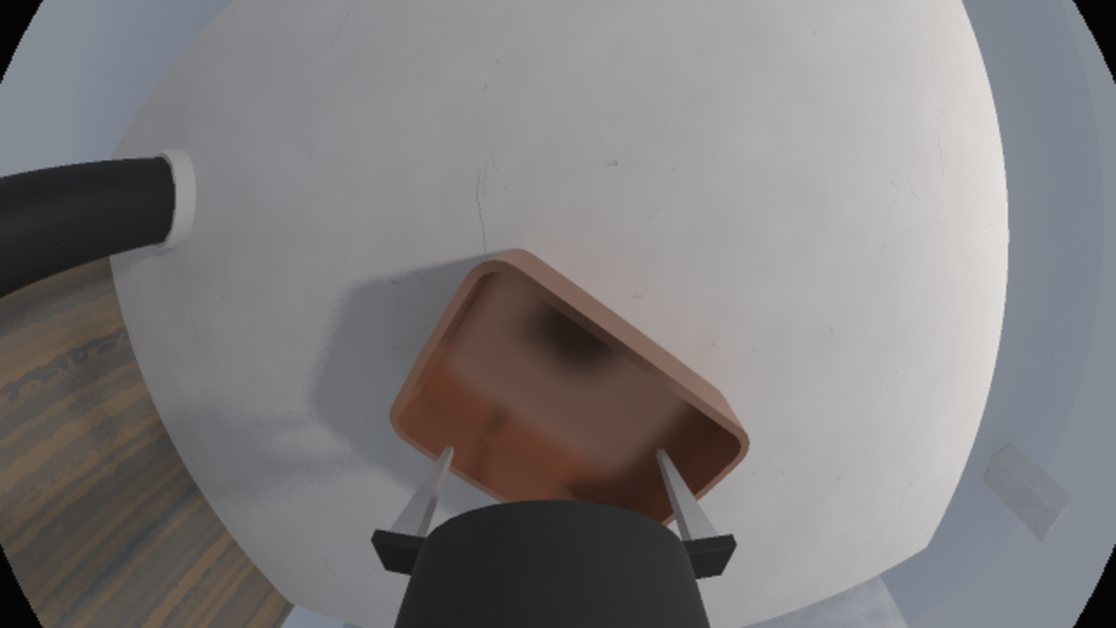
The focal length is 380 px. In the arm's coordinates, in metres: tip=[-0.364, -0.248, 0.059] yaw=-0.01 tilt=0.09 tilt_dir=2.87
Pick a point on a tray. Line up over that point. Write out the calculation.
Tray: at (560, 396)
Going straight down, the gripper lands at: (563, 396)
Gap right in the image ≈ -0.002 m
Gap up in the image ≈ 0.000 m
Image right, in the arm's axes = (cos(yaw), sin(yaw)) = (cos(-0.01), sin(-0.01)) = (1.000, -0.010)
Image up, in the arm's axes = (-sin(yaw), cos(yaw)) = (0.010, 1.000)
Move = gap right × image right + gap up × image up = -0.002 × (1.000, -0.010) + 0.000 × (0.010, 1.000) = (-0.002, 0.000) m
New position = tip + move = (-0.364, -0.248) + (-0.002, 0.000) = (-0.366, -0.248) m
Length of the move = √((-0.002)² + 0.000²) = 0.002 m
Already lined up (within 0.02 m)? 0.002 < 0.02, so yes
